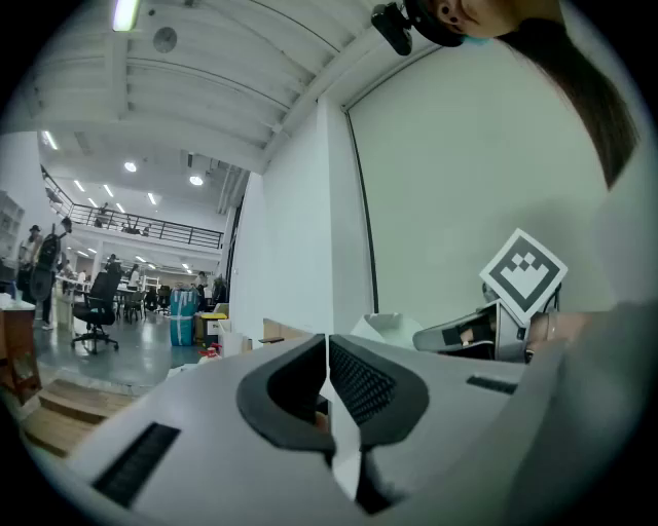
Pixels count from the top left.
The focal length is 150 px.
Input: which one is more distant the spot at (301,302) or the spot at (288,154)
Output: spot at (288,154)
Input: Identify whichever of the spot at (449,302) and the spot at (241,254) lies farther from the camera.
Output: spot at (241,254)
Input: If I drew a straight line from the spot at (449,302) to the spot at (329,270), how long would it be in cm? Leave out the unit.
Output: 44
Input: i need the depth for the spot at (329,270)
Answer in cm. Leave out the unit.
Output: 55
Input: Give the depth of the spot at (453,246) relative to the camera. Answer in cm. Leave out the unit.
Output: 46
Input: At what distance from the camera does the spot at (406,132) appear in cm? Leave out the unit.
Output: 63
